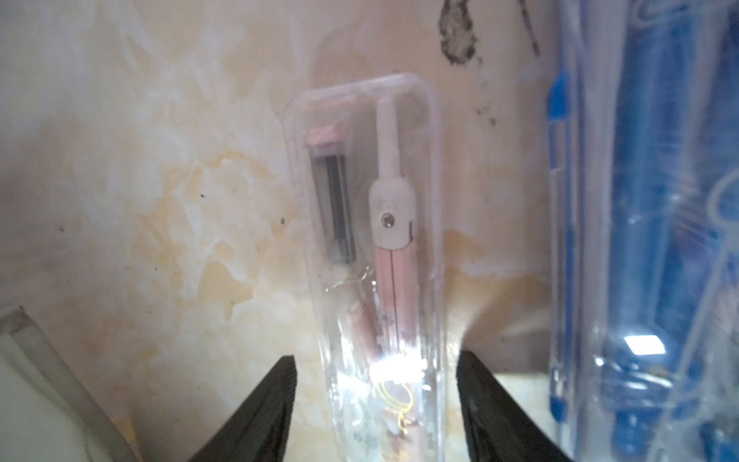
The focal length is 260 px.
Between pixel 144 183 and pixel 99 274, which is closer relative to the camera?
pixel 144 183

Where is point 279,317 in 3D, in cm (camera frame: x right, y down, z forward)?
(-4.2, 3.9, 12.3)

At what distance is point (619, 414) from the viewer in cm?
7.2

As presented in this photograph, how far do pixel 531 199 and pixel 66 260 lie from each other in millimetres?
276

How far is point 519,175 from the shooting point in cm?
7.4

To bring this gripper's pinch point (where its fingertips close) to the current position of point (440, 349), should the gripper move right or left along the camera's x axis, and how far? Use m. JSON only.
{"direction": "right", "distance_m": 0.027}

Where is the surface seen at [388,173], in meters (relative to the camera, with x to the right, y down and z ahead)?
(0.006, -0.016, 0.083)

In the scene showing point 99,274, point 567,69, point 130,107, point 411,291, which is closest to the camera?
point 567,69

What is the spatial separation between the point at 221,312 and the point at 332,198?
9.0 cm

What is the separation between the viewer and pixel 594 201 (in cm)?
6.4

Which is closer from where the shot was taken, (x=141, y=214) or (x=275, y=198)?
(x=275, y=198)

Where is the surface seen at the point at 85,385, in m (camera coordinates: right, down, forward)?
(-0.243, 0.126, 0.221)

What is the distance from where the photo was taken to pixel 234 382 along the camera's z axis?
0.487 ft

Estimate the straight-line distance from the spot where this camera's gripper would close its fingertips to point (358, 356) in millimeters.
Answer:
18

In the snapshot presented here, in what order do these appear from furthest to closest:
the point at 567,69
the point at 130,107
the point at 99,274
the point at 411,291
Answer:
the point at 99,274
the point at 130,107
the point at 411,291
the point at 567,69

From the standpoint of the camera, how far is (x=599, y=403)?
75 mm

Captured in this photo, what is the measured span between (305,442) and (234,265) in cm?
9.9

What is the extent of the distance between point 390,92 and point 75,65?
0.525 feet

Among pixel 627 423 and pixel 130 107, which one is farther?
pixel 130 107

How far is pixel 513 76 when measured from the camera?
6.9 cm

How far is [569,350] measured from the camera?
77mm

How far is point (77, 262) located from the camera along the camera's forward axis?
173 millimetres

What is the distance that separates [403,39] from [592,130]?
0.174 ft

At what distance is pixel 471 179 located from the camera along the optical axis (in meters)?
0.08

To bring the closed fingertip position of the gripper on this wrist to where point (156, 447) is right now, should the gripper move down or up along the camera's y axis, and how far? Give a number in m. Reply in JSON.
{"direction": "down", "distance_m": 0.112}

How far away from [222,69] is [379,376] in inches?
5.16

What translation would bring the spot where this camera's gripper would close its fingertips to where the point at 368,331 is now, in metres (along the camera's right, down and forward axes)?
(-0.001, -0.011, 0.012)
